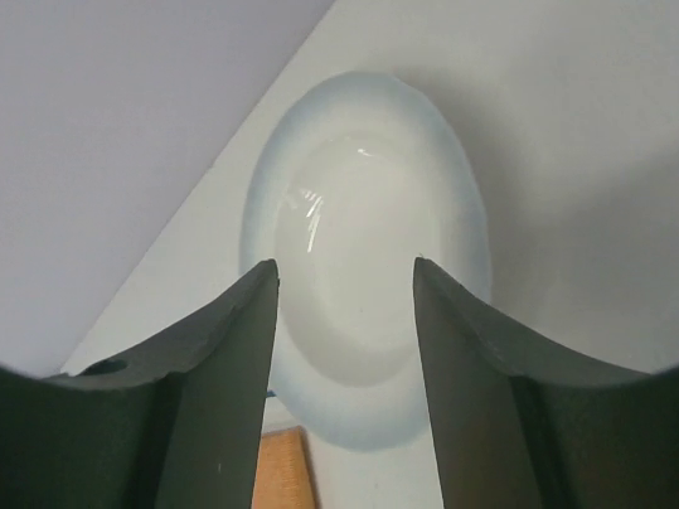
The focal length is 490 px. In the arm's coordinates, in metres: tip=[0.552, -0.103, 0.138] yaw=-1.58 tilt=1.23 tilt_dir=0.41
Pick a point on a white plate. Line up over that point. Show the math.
White plate: pixel (363, 187)
Where the gripper would land: (541, 277)
Error right in the image ≈ -0.105 m
Error up in the image ≈ 0.058 m
Image right, in the arm's axes = (cos(yaw), sin(yaw)) = (cos(-1.58), sin(-1.58)) = (-0.009, -1.000)
Image up, in the arm's axes = (-sin(yaw), cos(yaw)) = (1.000, -0.009)
Move = error right × image right + error up × image up = -0.105 × (-0.009, -1.000) + 0.058 × (1.000, -0.009) = (0.059, 0.104) m
Target = tip + move = (0.552, -0.103) + (0.059, 0.104) = (0.611, 0.001) m
Distance to move = √(0.059² + 0.104²) = 0.120 m
Lined up before moving (within 0.02 m)? 0.120 ≥ 0.02, so no
